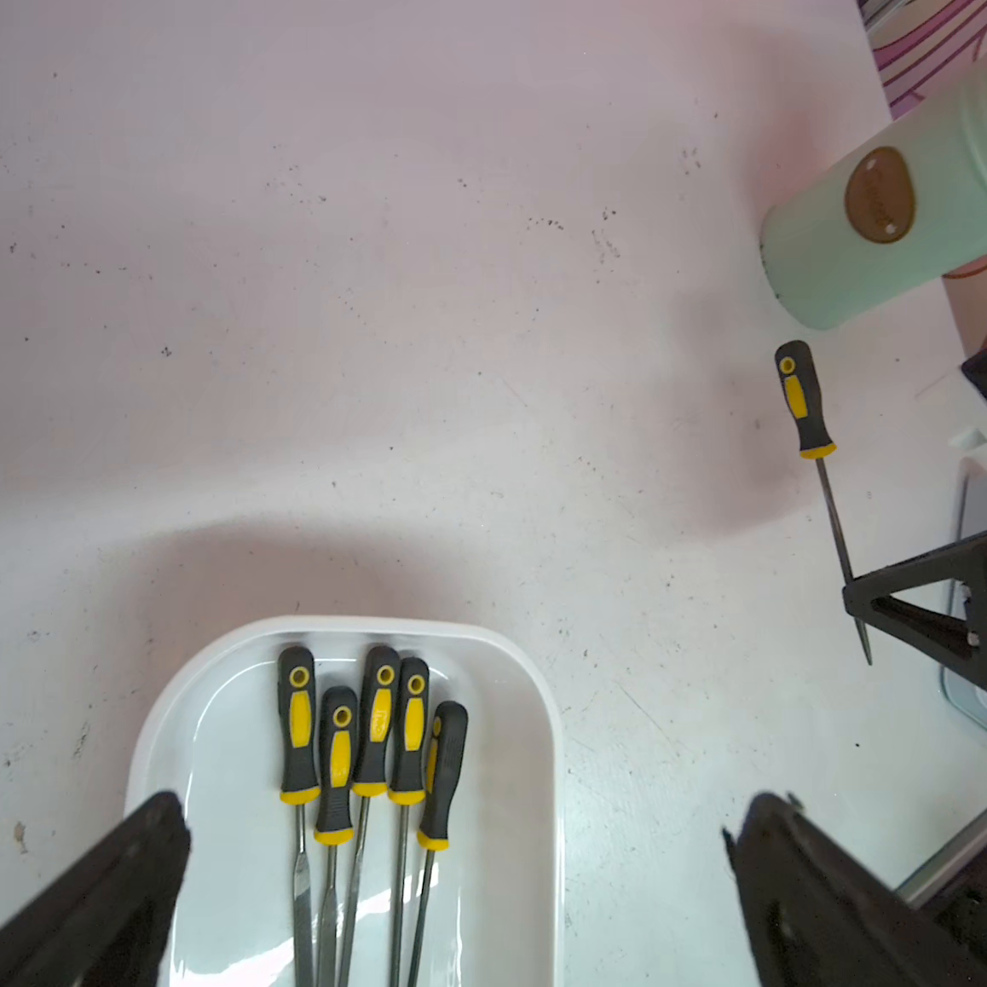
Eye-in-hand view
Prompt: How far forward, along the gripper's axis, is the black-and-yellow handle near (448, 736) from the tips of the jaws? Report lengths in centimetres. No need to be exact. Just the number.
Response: 13

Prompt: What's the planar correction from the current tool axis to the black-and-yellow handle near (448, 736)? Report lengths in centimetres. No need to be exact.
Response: 1 left / 13 down

